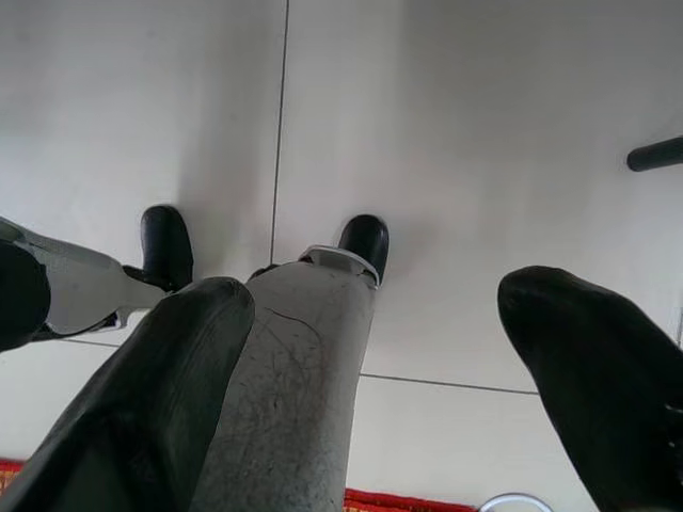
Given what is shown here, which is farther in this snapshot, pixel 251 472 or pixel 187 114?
pixel 187 114

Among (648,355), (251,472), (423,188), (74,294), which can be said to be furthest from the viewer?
(423,188)

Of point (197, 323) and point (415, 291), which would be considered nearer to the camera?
point (197, 323)

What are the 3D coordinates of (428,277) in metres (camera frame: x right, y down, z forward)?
(0.113, 0.036, 0.566)

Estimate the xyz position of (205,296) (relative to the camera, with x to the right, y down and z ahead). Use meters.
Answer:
(-0.026, 0.009, 0.082)

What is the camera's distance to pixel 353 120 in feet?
1.86

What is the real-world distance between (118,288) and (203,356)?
16.53 inches

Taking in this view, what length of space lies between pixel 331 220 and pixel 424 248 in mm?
128

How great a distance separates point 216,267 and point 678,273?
596 mm

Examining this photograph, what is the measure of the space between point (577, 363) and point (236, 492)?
0.236 ft

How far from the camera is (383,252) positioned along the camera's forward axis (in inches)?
22.56

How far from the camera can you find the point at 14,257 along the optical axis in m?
0.28

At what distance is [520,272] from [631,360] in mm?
34

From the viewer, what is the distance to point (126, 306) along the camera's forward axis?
463mm

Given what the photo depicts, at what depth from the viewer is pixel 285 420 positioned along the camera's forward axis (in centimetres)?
11.0

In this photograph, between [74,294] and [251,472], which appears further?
[74,294]

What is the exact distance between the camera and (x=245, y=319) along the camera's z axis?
0.10 metres

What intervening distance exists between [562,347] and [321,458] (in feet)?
0.21

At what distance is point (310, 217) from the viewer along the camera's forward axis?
0.58m

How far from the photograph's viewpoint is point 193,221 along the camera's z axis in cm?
60.1

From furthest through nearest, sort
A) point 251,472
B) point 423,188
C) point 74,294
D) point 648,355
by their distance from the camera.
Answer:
point 423,188, point 74,294, point 251,472, point 648,355

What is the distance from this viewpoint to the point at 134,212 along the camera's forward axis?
23.81 inches

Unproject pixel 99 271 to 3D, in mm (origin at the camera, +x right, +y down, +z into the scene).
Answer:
(-219, 19, 390)
